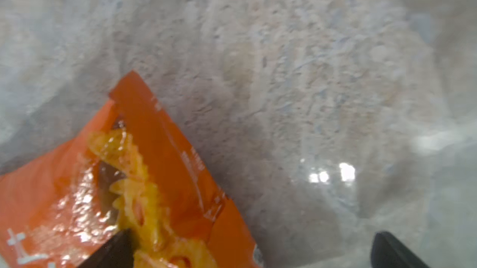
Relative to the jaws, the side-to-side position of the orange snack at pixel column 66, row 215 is 3 inches to the left.
